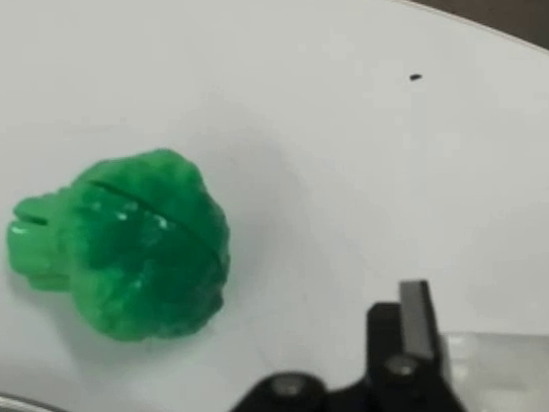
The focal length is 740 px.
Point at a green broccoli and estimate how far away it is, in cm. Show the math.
Position in the image: (137, 247)
Edges: (82, 171), (167, 339)
Size in the image = sqrt((167 - 82)**2 + (339 - 171)**2) = 188 px
Physical size ~ 5.1 cm
Depth = focal length * physical size / size in the image = 740 * 5.1 / 188 = 20.1 cm
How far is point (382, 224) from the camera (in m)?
0.250
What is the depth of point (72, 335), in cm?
23.3
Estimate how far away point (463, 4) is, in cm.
104.1
